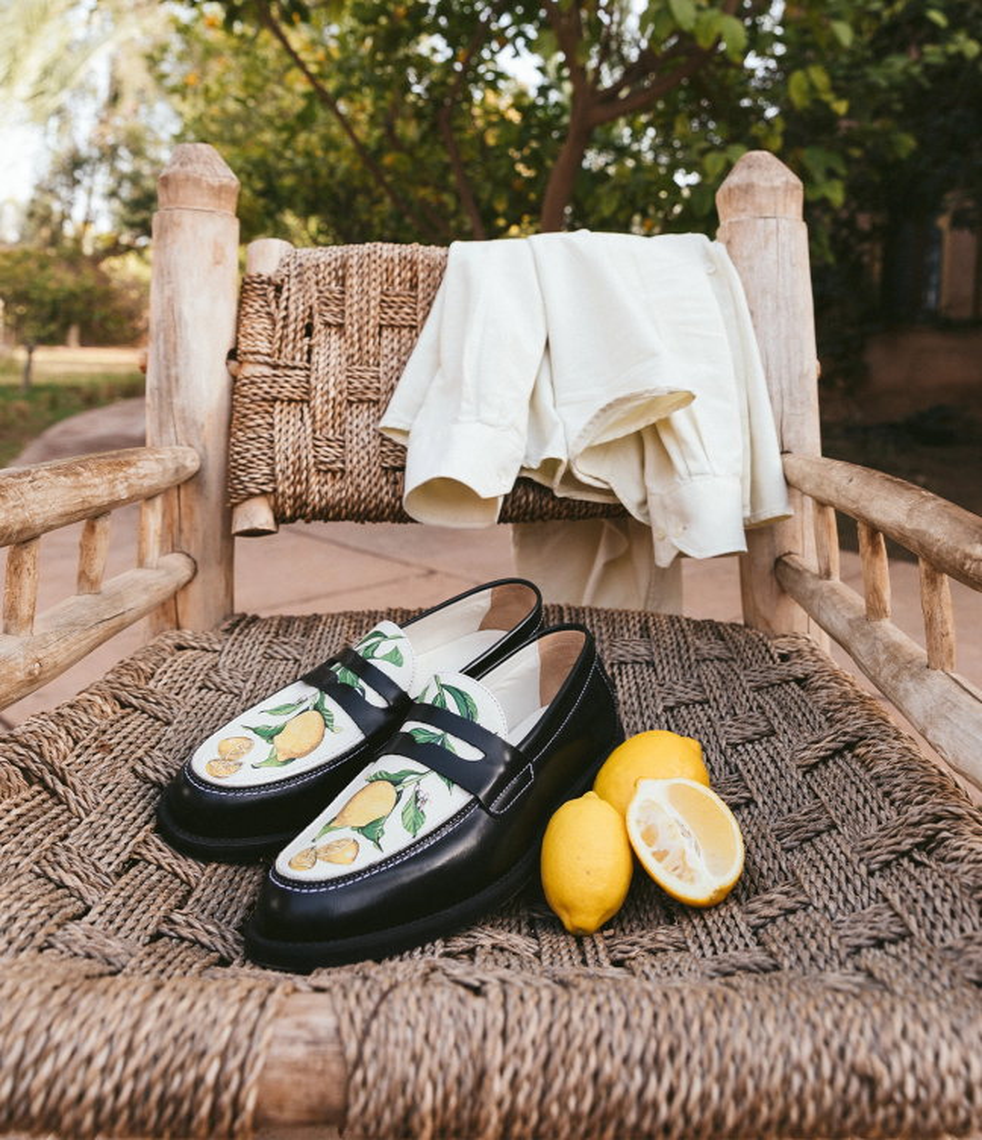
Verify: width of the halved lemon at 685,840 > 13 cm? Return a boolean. false
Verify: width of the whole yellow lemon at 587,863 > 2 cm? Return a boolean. true
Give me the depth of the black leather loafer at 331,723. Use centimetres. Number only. 79.4
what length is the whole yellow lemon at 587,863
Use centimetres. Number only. 7.6
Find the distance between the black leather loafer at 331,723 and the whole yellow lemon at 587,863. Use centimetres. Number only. 19.0
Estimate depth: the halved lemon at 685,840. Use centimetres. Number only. 72.6
